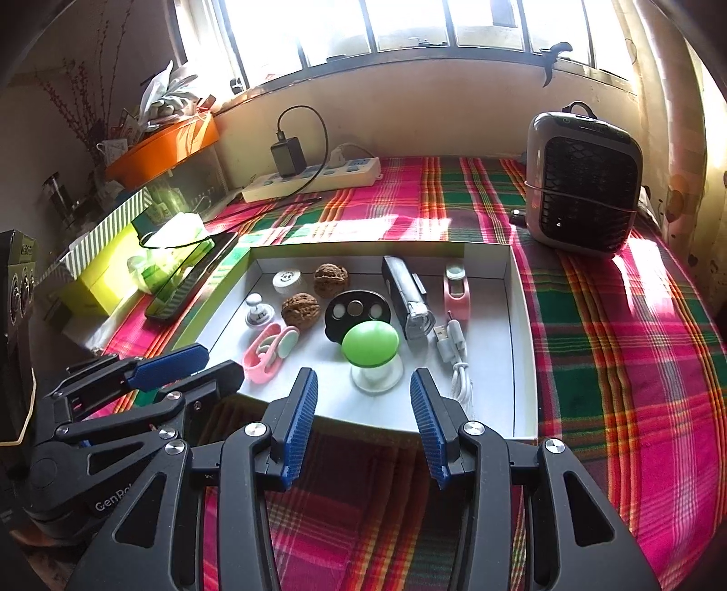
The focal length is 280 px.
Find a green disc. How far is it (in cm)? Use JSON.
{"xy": [369, 343], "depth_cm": 15.6}
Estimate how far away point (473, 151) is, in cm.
43.8
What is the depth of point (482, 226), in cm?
27.5
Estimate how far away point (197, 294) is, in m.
0.296
